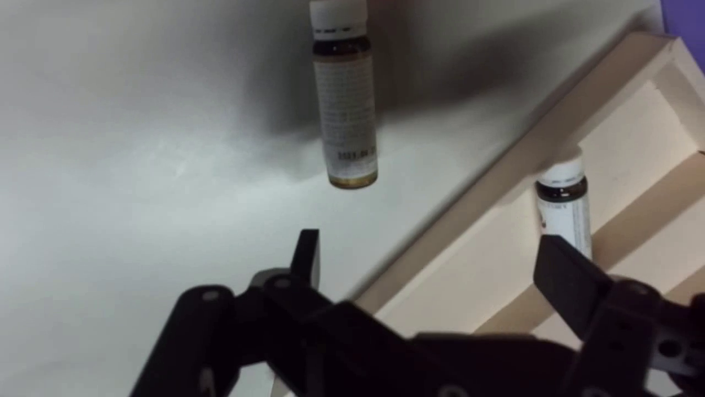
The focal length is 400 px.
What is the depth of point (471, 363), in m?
0.087
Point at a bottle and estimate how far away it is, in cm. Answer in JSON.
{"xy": [351, 166], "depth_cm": 17.4}
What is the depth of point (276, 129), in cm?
18.8
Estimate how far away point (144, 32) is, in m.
0.161
